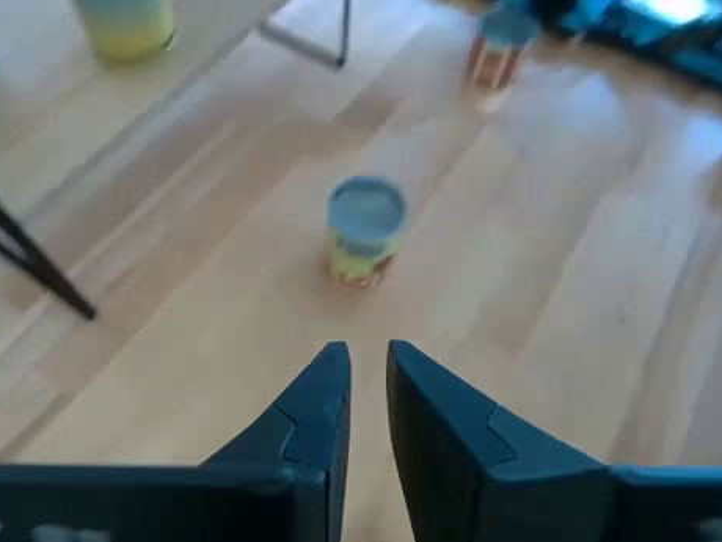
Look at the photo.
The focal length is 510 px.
the surface at column 115, row 302 compared to the surface at column 245, row 47, nearer:
the surface at column 115, row 302
the surface at column 705, row 461 compared to the surface at column 622, row 84, nearer:
the surface at column 705, row 461
the surface at column 18, row 132 compared to the surface at column 579, row 258, nearer:
the surface at column 18, row 132
the surface at column 342, row 51 distance to camera:
60.9 centimetres
the surface at column 18, row 132–the surface at column 579, row 258 distance:
48.9 centimetres
line length the surface at column 245, row 47 to the surface at column 342, row 51:
11.9 centimetres
